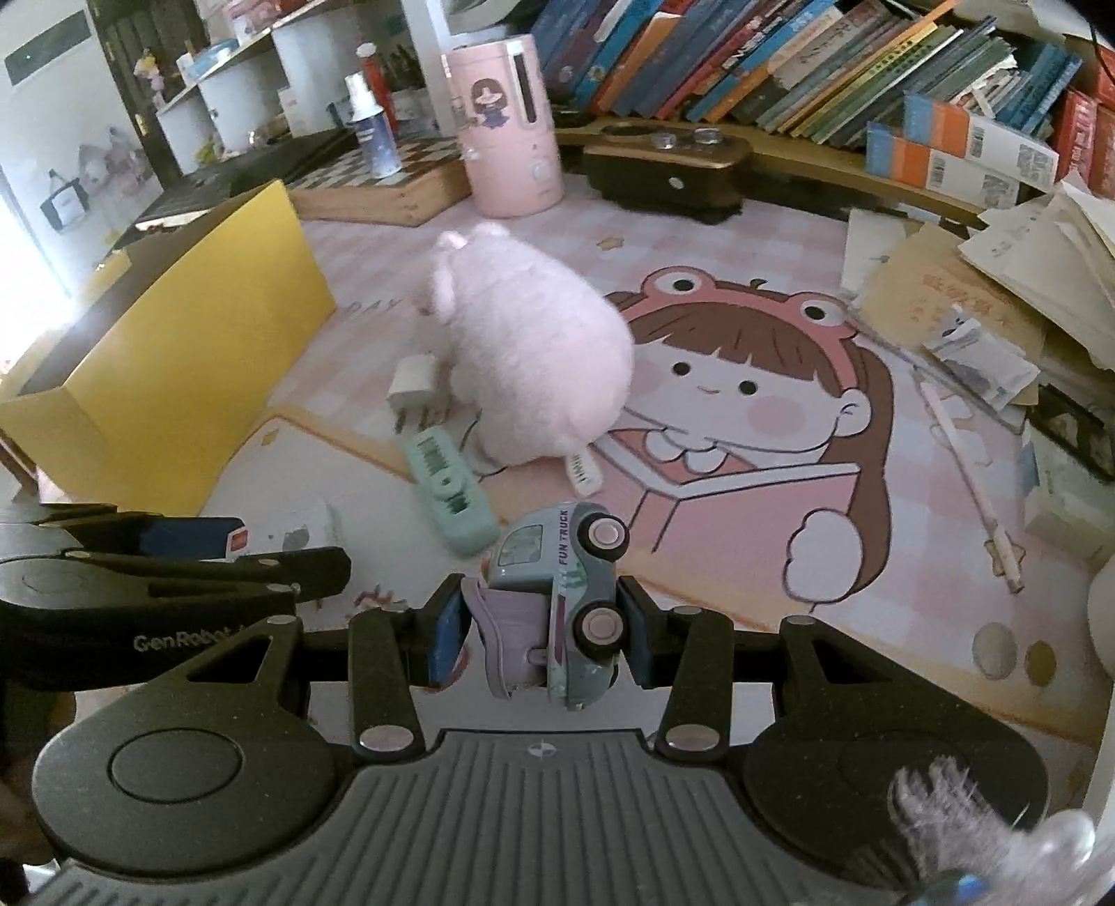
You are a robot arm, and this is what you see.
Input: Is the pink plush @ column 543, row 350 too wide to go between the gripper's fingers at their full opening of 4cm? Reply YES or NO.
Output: YES
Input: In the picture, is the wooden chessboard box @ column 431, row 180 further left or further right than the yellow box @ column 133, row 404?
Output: Right
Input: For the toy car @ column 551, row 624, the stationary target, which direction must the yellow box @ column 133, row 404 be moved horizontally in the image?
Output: Right
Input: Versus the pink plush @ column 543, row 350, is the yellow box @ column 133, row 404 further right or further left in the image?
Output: Left
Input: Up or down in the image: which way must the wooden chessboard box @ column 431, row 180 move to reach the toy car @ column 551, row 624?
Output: Down
